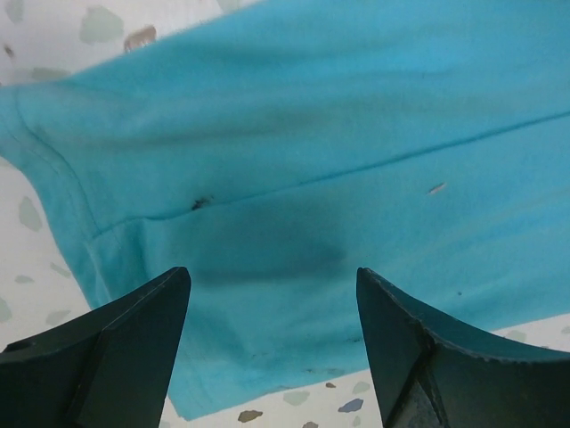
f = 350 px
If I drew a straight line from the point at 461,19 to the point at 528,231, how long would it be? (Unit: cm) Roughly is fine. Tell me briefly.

Just about 11 cm.

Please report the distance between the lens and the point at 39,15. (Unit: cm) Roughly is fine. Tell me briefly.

About 13 cm from the camera.

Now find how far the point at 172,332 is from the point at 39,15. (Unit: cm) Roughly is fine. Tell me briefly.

roughly 13 cm

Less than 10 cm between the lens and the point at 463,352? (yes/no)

Yes

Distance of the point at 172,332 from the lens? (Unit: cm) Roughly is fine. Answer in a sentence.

That's 13 cm.

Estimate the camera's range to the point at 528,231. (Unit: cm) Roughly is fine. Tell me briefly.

17 cm, roughly.

